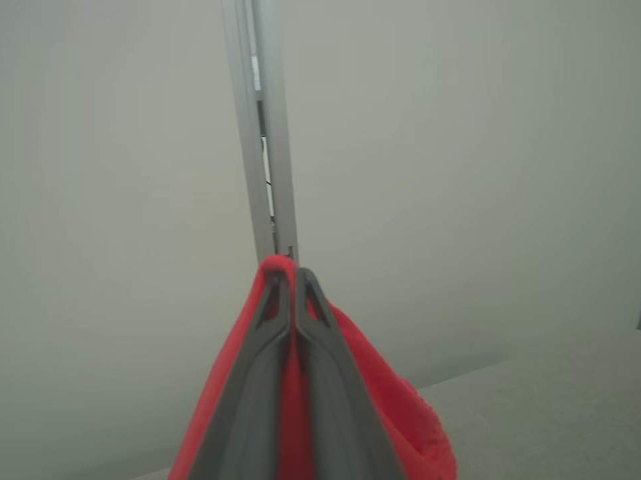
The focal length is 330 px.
depth of the spot at pixel (553, 367) (inches) = 17.7
depth of the spot at pixel (567, 33) (inches) = 24.2
depth of the spot at pixel (247, 130) (inches) = 18.9
depth of the spot at pixel (18, 392) (inches) = 17.5
